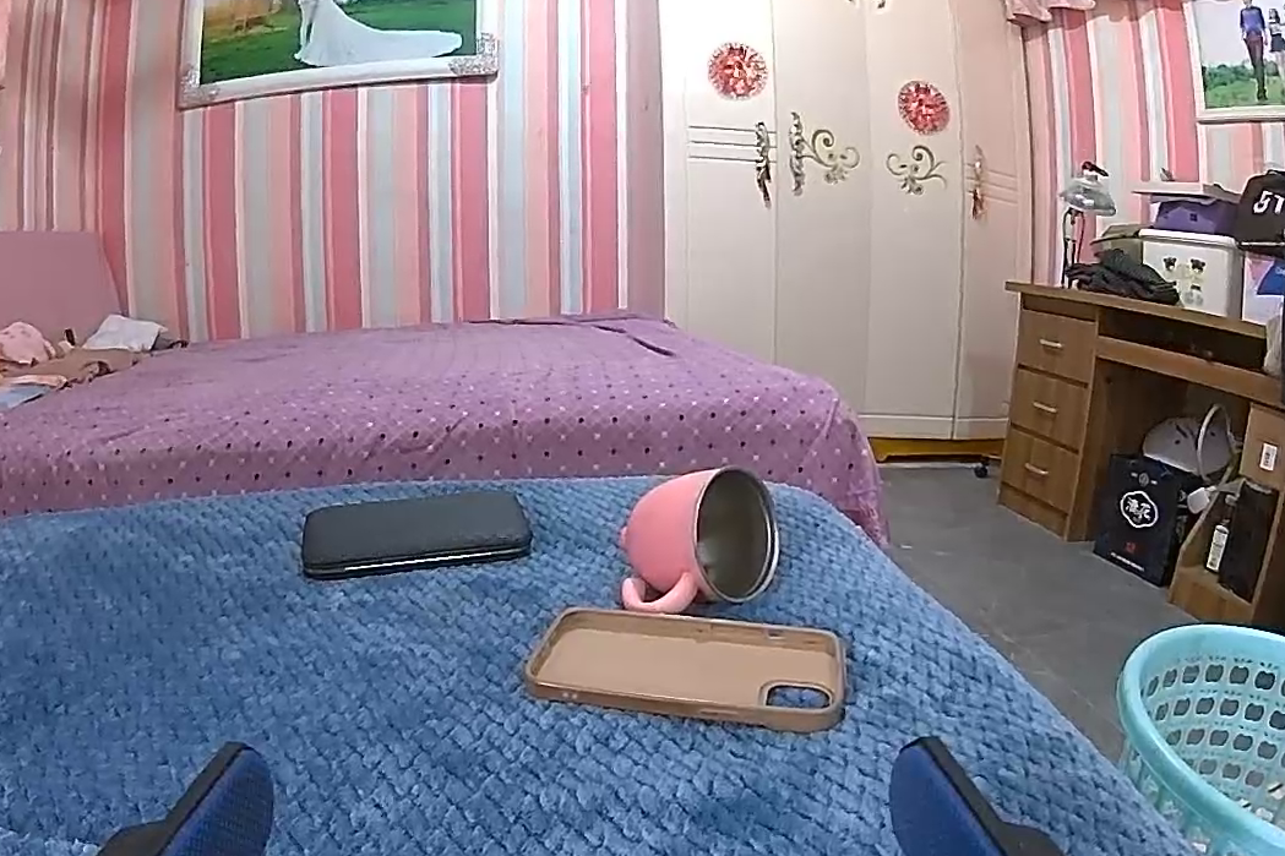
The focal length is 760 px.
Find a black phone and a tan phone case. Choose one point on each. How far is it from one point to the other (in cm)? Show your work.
Black phone: at (485, 524), depth: about 51.3 cm
Tan phone case: at (689, 668), depth: about 36.6 cm
Gap across the image: about 13.8 cm
Depth gap = 51.3 - 36.6 = 14.7 cm
Distance = sqrt(gap across the image^2 + depth gap^2) = sqrt(13.8^2 + 14.7^2) = 20.2 cm
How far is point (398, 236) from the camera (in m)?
2.819
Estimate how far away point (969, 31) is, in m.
2.195
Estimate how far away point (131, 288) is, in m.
2.697
